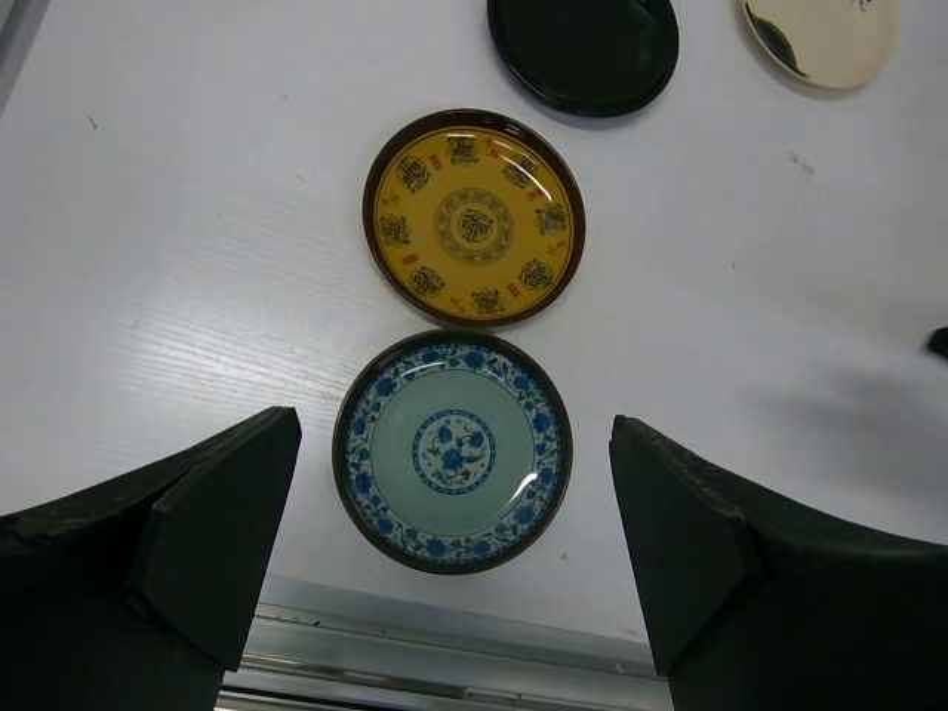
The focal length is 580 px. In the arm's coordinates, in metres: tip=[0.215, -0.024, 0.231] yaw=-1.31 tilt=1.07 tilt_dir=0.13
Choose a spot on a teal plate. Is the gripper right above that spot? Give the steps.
Teal plate: at (452, 440)
Going straight down, the gripper lands at: (383, 446)
Error right in the picture: about 0.043 m
Error up in the picture: about 0.004 m
Picture right, in the arm's axes = (cos(yaw), sin(yaw)) = (cos(-1.31), sin(-1.31)) = (0.258, -0.966)
Picture up, in the arm's axes = (-sin(yaw), cos(yaw)) = (0.966, 0.258)
Move = error right * picture right + error up * picture up = 0.043 * (0.258, -0.966) + 0.004 * (0.966, 0.258) = (0.015, -0.041) m
Target = tip + move = (0.215, -0.024) + (0.015, -0.041) = (0.230, -0.065) m
Length of the move = sqrt(0.015^2 + (-0.041)^2) = 0.044 m
Lined up (within 0.02 m)? 0.044 >= 0.02, so no
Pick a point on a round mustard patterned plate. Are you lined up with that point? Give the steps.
Round mustard patterned plate: at (471, 206)
Going straight down, the gripper lands at: (383, 446)
Error right in the picture: about 0.054 m
Error up in the picture: about 0.161 m
Picture right, in the arm's axes = (cos(yaw), sin(yaw)) = (cos(-1.31), sin(-1.31)) = (0.258, -0.966)
Picture up, in the arm's axes = (-sin(yaw), cos(yaw)) = (0.966, 0.258)
Move = error right * picture right + error up * picture up = 0.054 * (0.258, -0.966) + 0.161 * (0.966, 0.258) = (0.169, -0.011) m
Target = tip + move = (0.215, -0.024) + (0.169, -0.011) = (0.384, -0.035) m
Length of the move = sqrt(0.169^2 + (-0.011)^2) = 0.169 m
Lined up (within 0.02 m)? 0.169 >= 0.02, so no
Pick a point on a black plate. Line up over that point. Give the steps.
Black plate: at (597, 58)
Going straight down, the gripper lands at: (383, 446)
Error right in the picture: about 0.148 m
Error up in the picture: about 0.288 m
Picture right, in the arm's axes = (cos(yaw), sin(yaw)) = (cos(-1.31), sin(-1.31)) = (0.258, -0.966)
Picture up, in the arm's axes = (-sin(yaw), cos(yaw)) = (0.966, 0.258)
Move = error right * picture right + error up * picture up = 0.148 * (0.258, -0.966) + 0.288 * (0.966, 0.258) = (0.316, -0.069) m
Target = tip + move = (0.215, -0.024) + (0.316, -0.069) = (0.531, -0.093) m
Length of the move = sqrt(0.316^2 + (-0.069)^2) = 0.323 m
Lined up before the move (within 0.02 m)? 0.323 >= 0.02, so no
